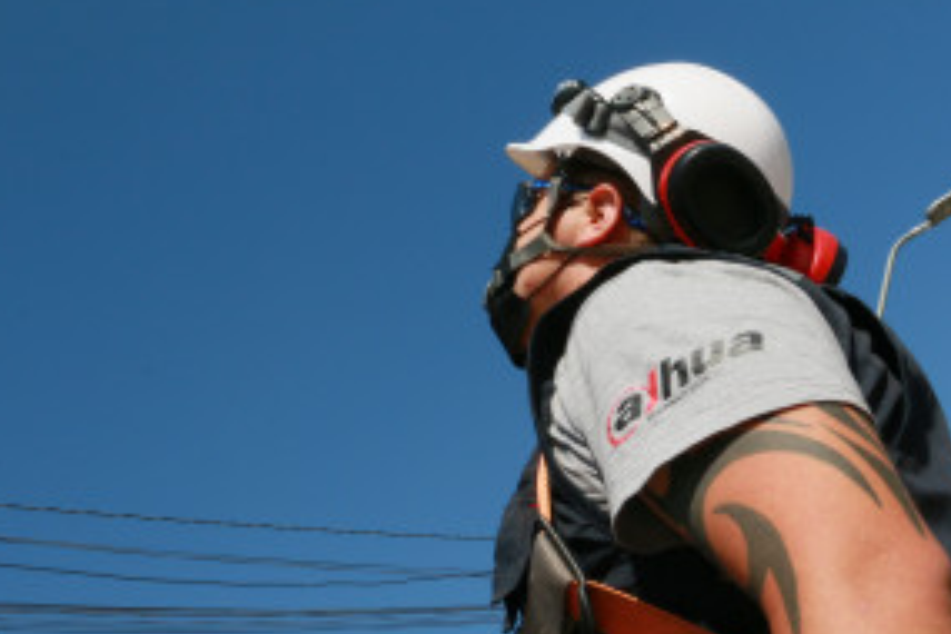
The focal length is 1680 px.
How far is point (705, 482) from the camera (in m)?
1.13
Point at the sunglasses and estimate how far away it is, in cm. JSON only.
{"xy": [545, 188], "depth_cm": 168.3}
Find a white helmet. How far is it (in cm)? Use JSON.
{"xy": [642, 135], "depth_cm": 160.5}
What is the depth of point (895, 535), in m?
1.06
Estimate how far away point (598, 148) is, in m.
1.65
